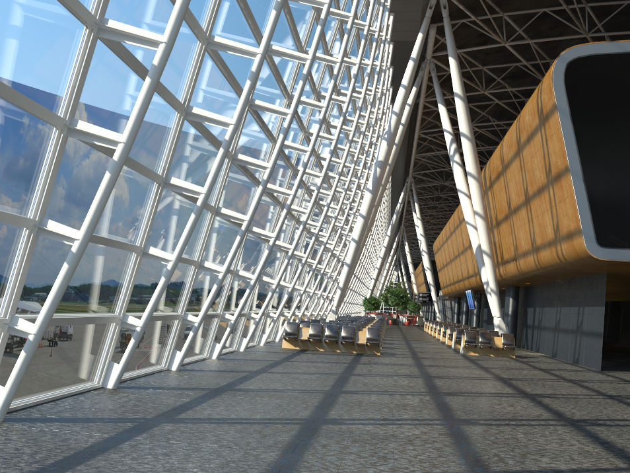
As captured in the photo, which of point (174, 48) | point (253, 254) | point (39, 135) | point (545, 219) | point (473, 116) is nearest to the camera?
point (39, 135)

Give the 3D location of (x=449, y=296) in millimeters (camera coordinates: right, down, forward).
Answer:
(12571, 5658, 54341)

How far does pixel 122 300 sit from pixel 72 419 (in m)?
2.68

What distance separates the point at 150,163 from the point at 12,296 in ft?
10.0

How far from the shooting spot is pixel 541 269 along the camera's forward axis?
19581 millimetres

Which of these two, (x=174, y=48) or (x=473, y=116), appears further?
(x=473, y=116)

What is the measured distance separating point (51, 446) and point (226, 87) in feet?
23.6

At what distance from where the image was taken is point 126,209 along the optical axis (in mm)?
8316

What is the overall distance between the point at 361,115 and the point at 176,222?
54.8ft

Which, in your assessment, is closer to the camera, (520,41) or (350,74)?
(350,74)

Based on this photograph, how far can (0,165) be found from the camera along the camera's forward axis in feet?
18.7

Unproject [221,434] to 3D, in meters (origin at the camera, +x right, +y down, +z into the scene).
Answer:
(-1.03, 2.16, 6.17)

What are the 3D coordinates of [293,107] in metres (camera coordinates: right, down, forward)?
(-0.42, -2.49, 11.73)

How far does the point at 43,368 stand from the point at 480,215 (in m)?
21.2

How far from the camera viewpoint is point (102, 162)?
740cm

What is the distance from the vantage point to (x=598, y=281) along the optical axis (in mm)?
18692

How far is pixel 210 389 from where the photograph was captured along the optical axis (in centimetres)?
926

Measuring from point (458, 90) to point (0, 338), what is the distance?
73.2ft

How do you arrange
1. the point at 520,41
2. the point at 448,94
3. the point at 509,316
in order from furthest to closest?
1. the point at 448,94
2. the point at 520,41
3. the point at 509,316

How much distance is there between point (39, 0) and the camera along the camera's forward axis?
224 inches

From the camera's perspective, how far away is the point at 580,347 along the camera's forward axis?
19775mm

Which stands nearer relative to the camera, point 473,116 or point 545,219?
point 545,219

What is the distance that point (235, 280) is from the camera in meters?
14.8
